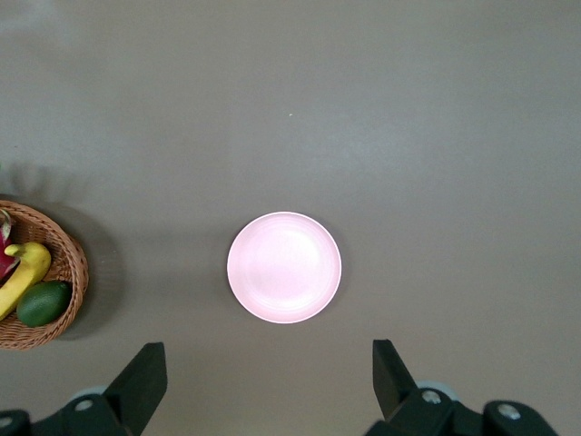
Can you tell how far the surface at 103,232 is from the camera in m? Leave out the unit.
0.626
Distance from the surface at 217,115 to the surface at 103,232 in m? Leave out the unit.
0.292
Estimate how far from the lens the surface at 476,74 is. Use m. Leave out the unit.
0.594
